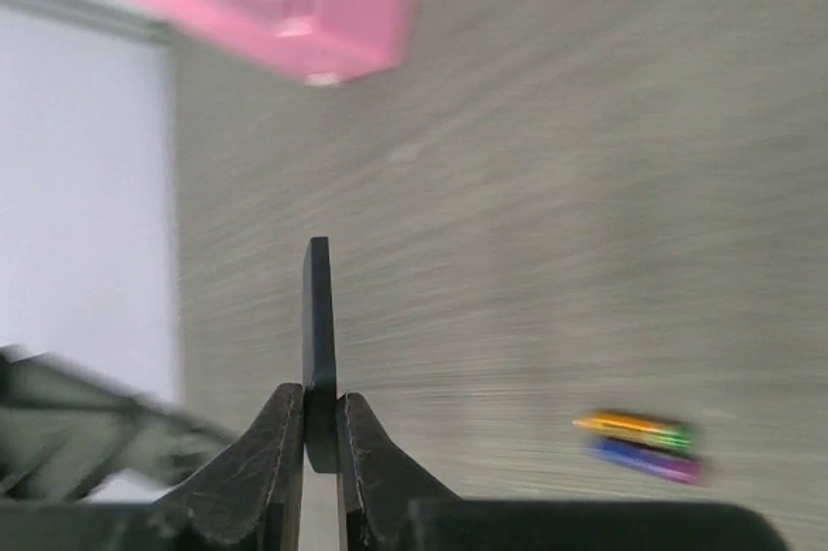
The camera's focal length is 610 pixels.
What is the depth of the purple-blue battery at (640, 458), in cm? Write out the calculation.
True size ≈ 4.4 cm
Endpoints: (592, 445), (701, 475)
Apparent size = √((701 - 592)² + (475 - 445)²) = 113 px
Distance from the camera = focal length · true size / apparent size = 610 · 4.4 / 113 = 23.8 cm
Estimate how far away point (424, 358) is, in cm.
37.8
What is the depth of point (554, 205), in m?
0.300
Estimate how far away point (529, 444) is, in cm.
31.3
